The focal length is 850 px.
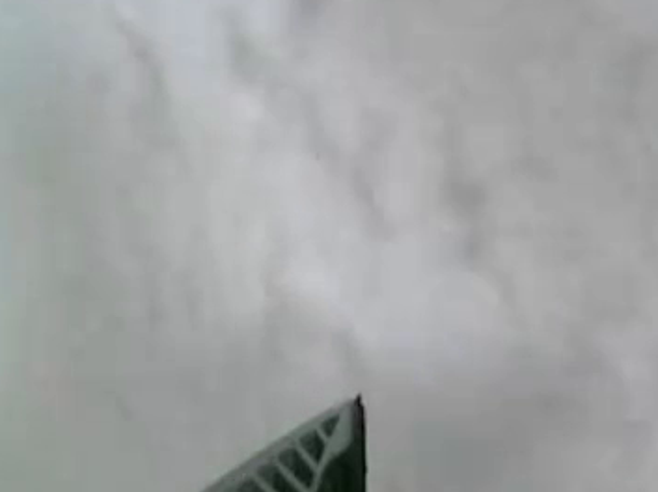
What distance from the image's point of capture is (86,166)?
0.524ft

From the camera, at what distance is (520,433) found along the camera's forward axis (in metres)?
0.134

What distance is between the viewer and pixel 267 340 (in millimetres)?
148

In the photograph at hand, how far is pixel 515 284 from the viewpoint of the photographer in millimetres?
134

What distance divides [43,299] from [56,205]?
1.8 cm

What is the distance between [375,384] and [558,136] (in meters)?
0.051

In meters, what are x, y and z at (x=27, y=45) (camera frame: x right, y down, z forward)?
(-0.056, -0.037, 0.163)

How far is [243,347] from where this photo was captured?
0.491 ft

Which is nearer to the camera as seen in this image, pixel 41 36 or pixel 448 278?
pixel 448 278

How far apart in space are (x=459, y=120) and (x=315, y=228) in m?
0.030

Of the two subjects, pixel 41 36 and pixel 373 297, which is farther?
pixel 41 36

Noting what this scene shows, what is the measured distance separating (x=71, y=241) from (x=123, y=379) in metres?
0.027

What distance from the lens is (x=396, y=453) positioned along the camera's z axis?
141 mm

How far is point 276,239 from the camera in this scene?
14.8cm

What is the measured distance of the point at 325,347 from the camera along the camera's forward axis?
14.5 centimetres

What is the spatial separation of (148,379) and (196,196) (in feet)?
0.112

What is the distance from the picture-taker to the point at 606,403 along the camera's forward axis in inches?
5.12

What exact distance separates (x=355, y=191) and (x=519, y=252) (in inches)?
1.16

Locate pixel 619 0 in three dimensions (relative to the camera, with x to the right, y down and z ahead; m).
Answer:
(0.045, -0.038, 0.129)

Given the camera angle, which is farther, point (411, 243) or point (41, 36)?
point (41, 36)

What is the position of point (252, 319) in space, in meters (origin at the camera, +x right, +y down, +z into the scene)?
(-0.013, 0.013, 0.149)
